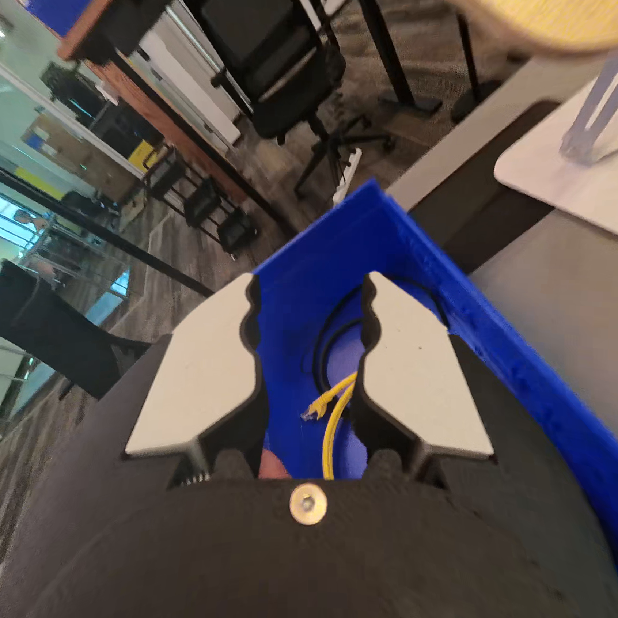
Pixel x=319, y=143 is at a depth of 1.840m.
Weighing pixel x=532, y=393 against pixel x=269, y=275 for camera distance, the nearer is pixel x=532, y=393.
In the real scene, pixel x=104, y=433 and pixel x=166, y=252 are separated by 3.423m, point to point.
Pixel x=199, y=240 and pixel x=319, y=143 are 1.453m apart.
